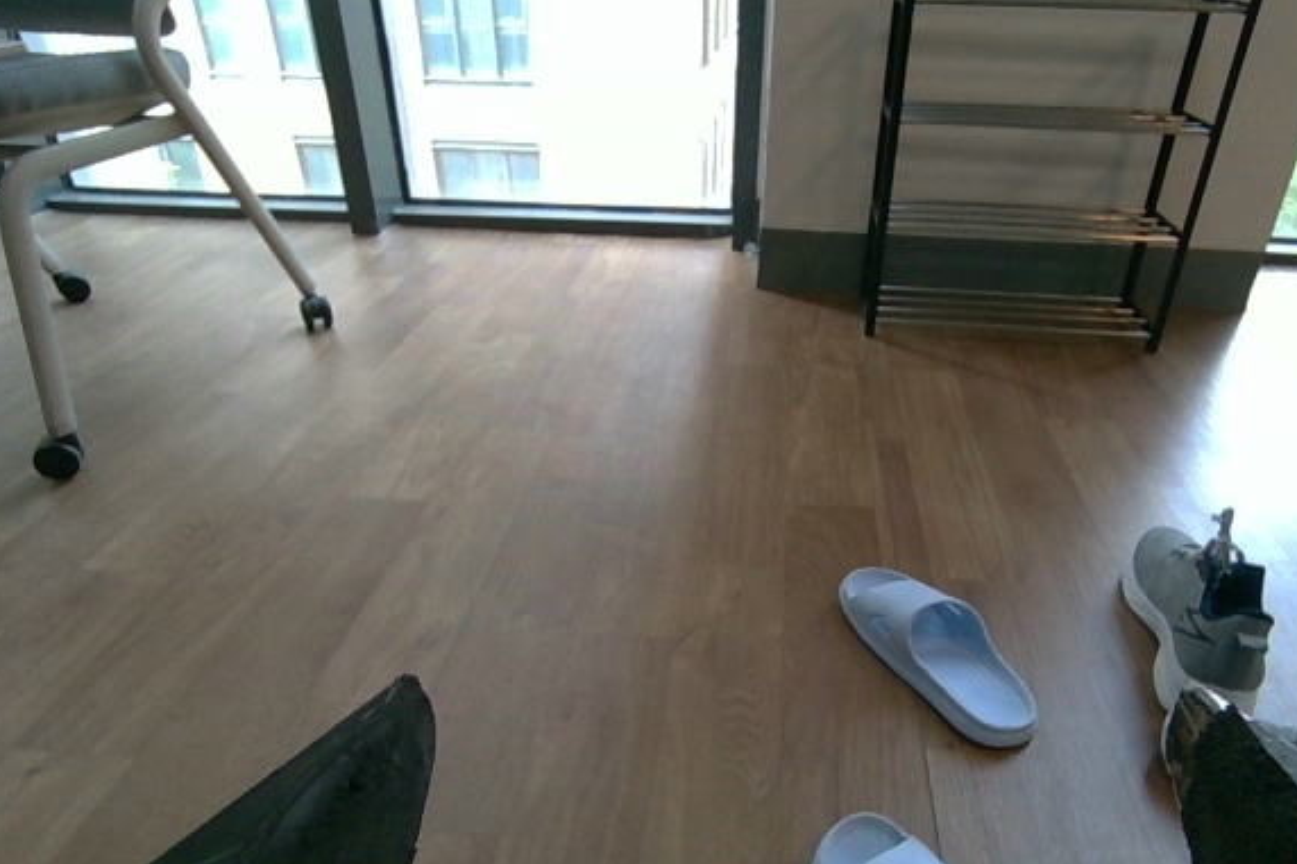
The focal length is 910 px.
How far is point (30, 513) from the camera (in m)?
1.045
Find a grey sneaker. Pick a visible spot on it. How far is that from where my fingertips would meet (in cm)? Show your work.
Where the fingertips would meet: pixel (790, 708), depth: about 10.2 cm
Grey sneaker: pixel (1193, 590), depth: about 82.4 cm
Forward = object depth - fingertip depth = 82.4 - 10.2 = 72.2 cm
Right of the fingertips: about 43.3 cm
Down from the fingertips: about 4.5 cm
Total distance = sqrt(forward^2 + right^2 + down^2) = sqrt(72.2^2 + 43.3^2 + 4.5^2) = 84.3 cm
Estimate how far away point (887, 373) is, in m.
1.415
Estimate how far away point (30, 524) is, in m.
1.026
